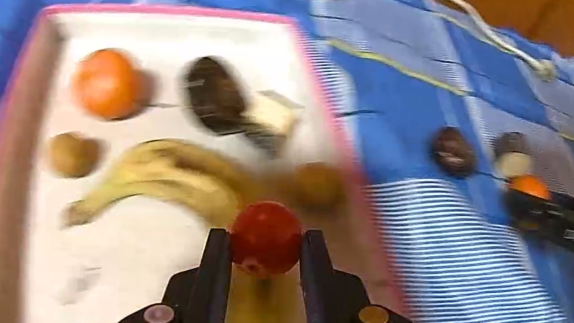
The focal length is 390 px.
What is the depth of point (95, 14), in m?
0.250
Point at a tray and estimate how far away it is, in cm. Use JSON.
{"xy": [277, 62], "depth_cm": 29.2}
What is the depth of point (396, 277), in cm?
17.2
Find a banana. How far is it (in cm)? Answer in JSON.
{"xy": [153, 181], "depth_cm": 18.4}
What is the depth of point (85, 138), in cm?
20.9
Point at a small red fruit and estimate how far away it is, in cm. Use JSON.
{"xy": [266, 228], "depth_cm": 11.9}
